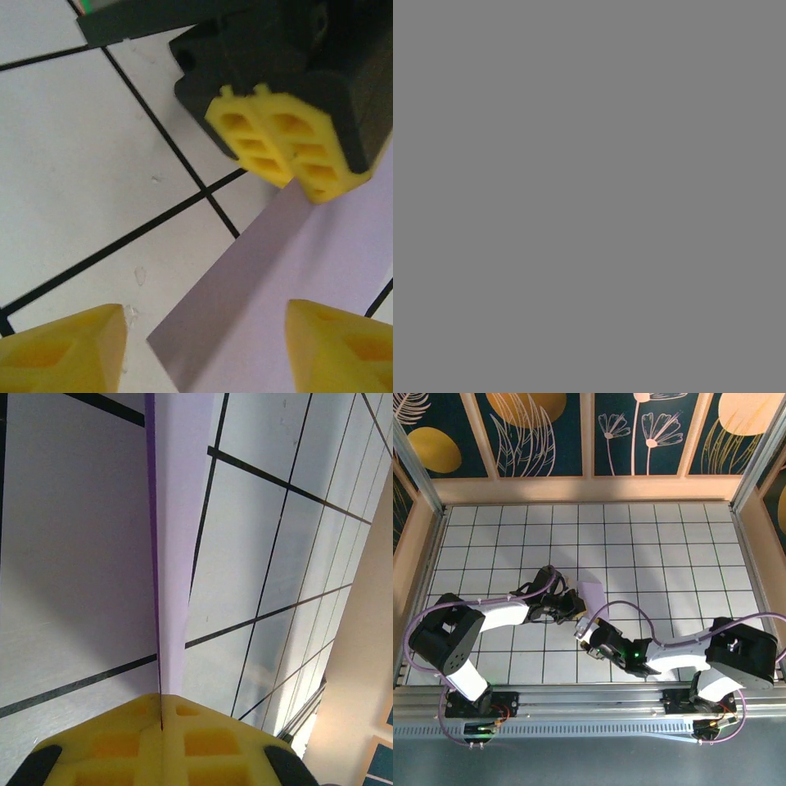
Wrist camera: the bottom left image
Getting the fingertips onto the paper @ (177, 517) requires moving 1.0 centimeters to the right, 3.9 centimeters up and 7.2 centimeters forward.
